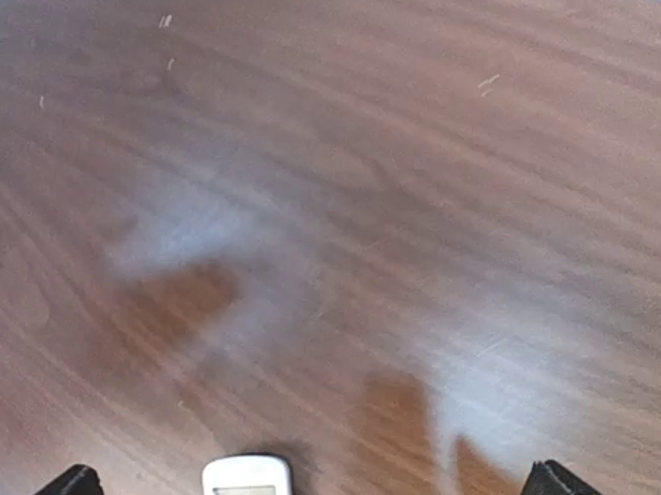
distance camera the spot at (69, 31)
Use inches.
16.9 in.

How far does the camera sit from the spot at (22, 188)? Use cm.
36.7 cm.

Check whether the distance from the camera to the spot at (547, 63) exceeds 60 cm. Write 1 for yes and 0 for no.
0

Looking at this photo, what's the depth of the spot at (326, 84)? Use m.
0.329 m.

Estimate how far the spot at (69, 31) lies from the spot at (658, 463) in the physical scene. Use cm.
59.6 cm.

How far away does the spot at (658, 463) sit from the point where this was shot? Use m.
0.209 m.

